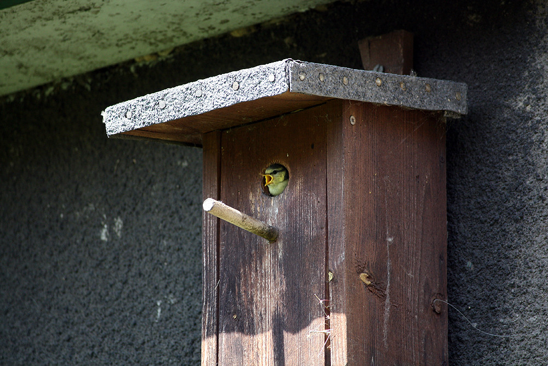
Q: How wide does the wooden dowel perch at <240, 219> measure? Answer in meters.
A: 0.013 m
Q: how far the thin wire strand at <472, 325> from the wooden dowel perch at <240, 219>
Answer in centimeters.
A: 27.3 cm
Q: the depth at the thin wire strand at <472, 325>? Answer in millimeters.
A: 1065 mm
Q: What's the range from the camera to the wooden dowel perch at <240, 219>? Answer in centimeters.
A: 97.5 cm
